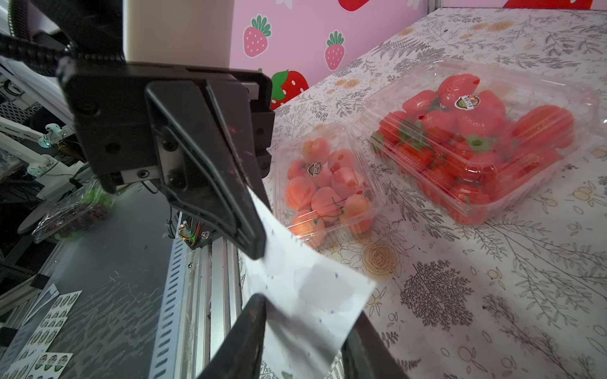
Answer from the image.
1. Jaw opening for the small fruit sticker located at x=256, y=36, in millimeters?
61 millimeters.
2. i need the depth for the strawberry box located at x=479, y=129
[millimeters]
227 millimeters.
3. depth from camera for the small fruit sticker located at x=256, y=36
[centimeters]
56.5 centimeters.
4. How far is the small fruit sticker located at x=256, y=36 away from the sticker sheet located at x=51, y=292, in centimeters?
74.5 centimeters.
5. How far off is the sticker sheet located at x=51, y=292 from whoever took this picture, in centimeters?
47.4 centimeters.
